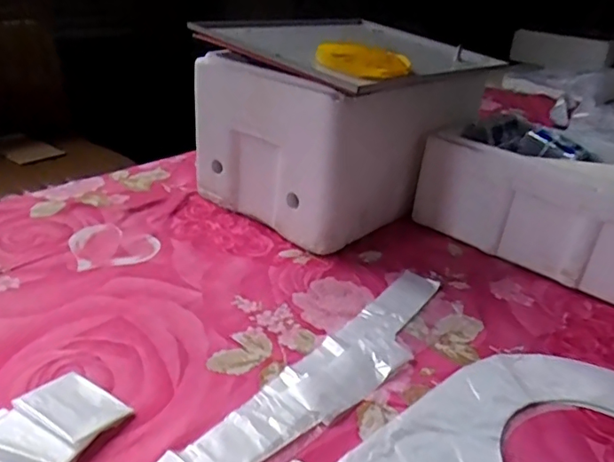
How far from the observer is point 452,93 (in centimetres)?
77.6

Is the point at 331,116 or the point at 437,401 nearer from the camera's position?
the point at 437,401

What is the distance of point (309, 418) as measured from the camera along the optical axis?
0.501 metres

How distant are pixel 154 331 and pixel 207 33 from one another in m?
0.413

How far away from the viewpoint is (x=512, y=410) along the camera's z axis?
53.8cm

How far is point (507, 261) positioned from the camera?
2.614 ft

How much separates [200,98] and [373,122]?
26.2 centimetres

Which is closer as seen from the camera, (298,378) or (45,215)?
(298,378)

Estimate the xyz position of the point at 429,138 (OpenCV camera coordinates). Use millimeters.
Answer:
(180, -136, 797)

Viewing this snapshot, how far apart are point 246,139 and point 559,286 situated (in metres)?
0.485

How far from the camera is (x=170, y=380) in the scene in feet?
1.752

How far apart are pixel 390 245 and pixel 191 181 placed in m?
0.356

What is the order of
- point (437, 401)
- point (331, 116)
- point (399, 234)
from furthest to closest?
point (399, 234) → point (331, 116) → point (437, 401)

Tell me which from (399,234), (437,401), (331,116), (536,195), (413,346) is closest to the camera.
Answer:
(437,401)

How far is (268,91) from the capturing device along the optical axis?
2.341ft

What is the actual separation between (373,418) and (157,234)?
41.7cm

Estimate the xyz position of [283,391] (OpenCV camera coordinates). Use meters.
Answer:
(-0.023, 0.156, 0.528)

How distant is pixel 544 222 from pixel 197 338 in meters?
0.492

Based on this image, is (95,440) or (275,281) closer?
(95,440)

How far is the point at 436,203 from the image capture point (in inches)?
32.88

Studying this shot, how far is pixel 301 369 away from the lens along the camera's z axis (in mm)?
561

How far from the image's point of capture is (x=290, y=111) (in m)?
0.705

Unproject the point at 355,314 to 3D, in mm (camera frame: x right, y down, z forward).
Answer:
(58, 101, 656)
